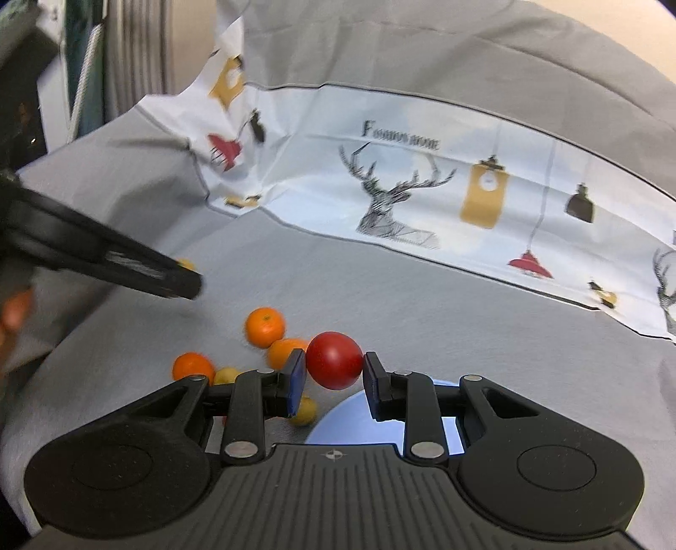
the red tomato at pixel x=335, y=360 depth (from camera): 142 millimeters
camera range to point x=529, y=225: 438 millimeters
nearest pick (the light blue plate at pixel x=355, y=419, point x=555, y=332): The light blue plate at pixel x=355, y=419
depth diff point x=521, y=62 - point x=276, y=385: 239 millimeters
camera-nearest of point x=528, y=115 and point x=148, y=332: Point x=148, y=332
